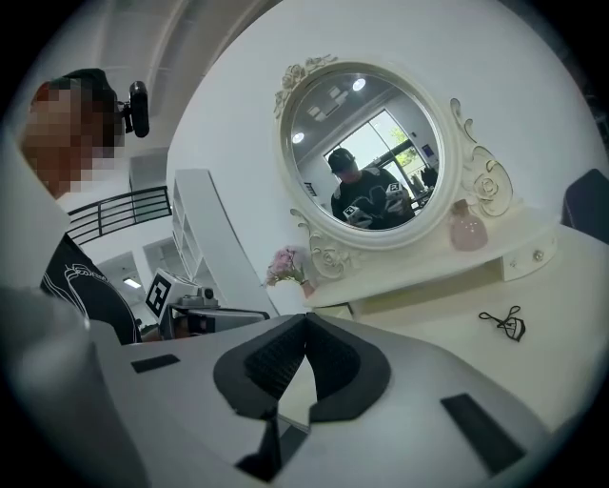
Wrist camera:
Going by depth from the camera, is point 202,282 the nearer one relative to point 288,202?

No.

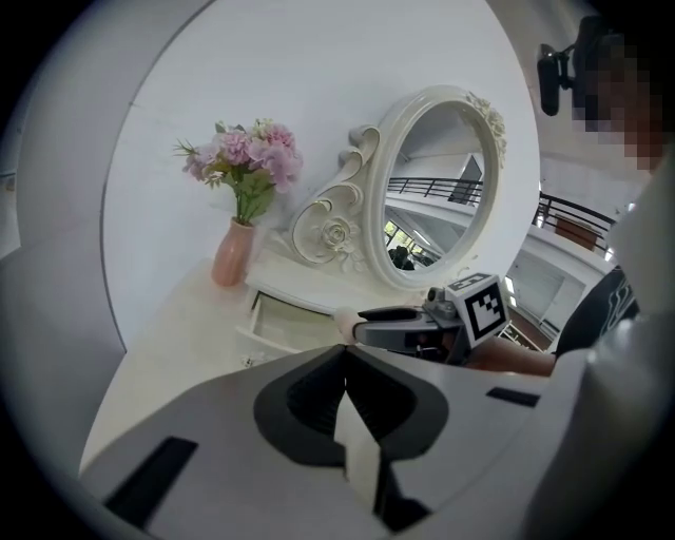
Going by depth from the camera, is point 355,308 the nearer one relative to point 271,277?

No.

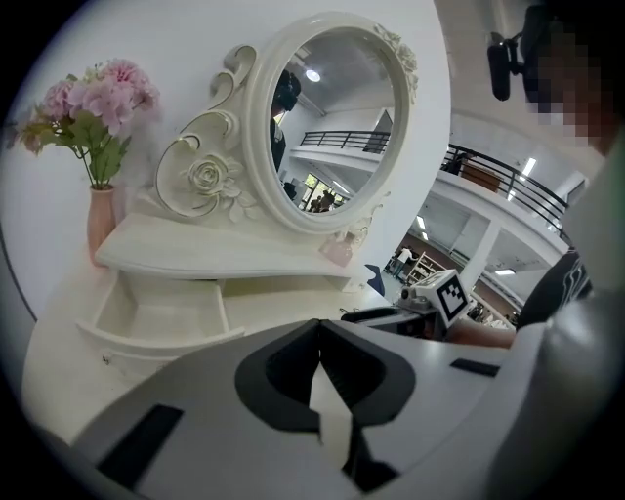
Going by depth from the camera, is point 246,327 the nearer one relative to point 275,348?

No.

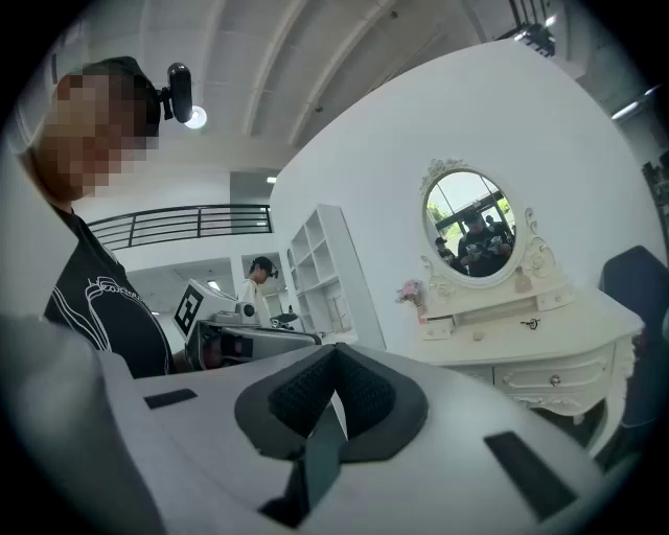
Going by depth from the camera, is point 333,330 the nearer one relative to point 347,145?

No.

